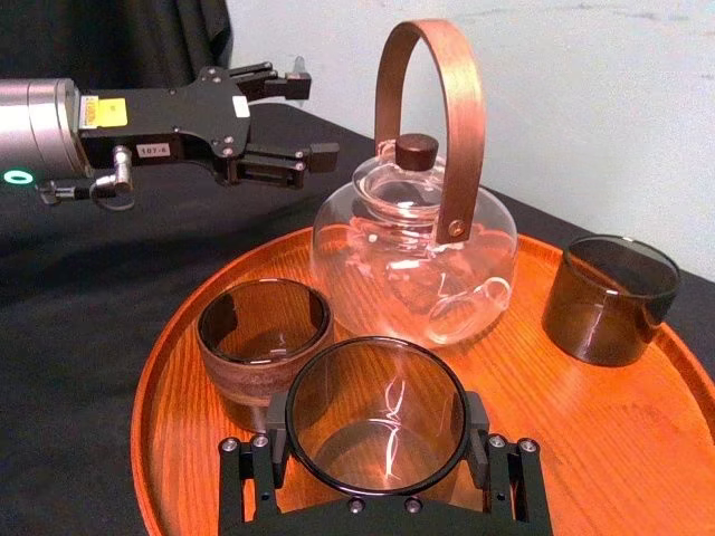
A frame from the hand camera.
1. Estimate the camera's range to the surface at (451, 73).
About 20.4 cm.
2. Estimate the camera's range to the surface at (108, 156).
About 26.2 cm.
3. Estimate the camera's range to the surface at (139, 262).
About 38.3 cm.
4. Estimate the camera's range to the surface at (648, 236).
About 38.8 cm.
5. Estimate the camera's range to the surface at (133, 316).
About 32.6 cm.
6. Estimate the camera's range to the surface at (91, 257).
About 39.1 cm.
